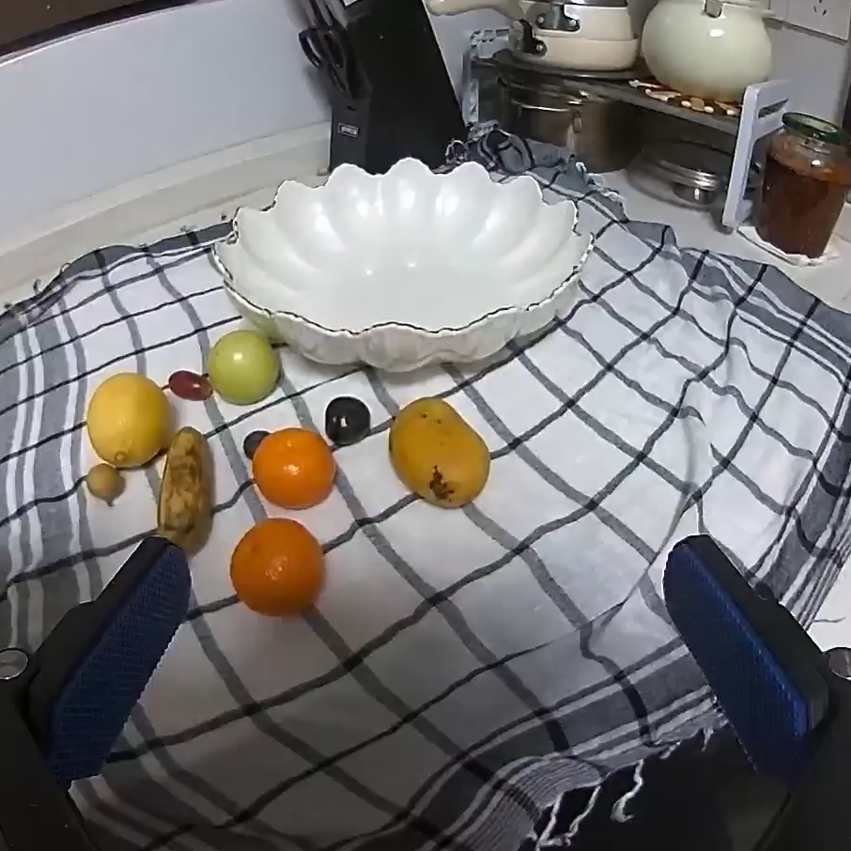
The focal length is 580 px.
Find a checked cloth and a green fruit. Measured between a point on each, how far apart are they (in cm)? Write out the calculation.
Checked cloth: at (335, 774), depth ~ 20.1 cm
Green fruit: at (241, 363), depth ~ 36.4 cm
Difference in the image plane ~ 19.4 cm
Depth difference = 36.4 - 20.1 = 16.3 cm
Straight-line distance = sqrt(difference in the image plane**2 + depth difference**2) = sqrt(19.4**2 + 16.3**2) = 25.3 cm
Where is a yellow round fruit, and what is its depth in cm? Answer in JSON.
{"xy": [127, 409], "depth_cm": 31.4}
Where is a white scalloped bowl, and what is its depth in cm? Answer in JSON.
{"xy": [409, 265], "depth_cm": 50.9}
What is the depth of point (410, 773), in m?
0.202
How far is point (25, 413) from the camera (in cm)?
37.9
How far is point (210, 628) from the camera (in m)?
0.254
